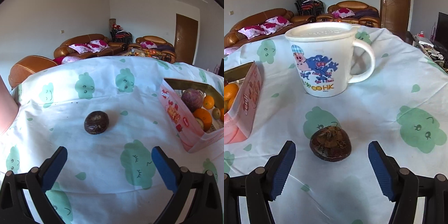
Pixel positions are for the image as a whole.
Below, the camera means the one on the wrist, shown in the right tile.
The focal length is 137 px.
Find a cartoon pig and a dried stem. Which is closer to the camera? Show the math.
Cartoon pig: at (300, 60), depth ≈ 16.5 cm
Dried stem: at (330, 145), depth ≈ 12.6 cm
Depths: 12.6 < 16.5
Closer: dried stem
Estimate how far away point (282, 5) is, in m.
2.794
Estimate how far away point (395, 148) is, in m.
0.130
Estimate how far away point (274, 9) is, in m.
2.509
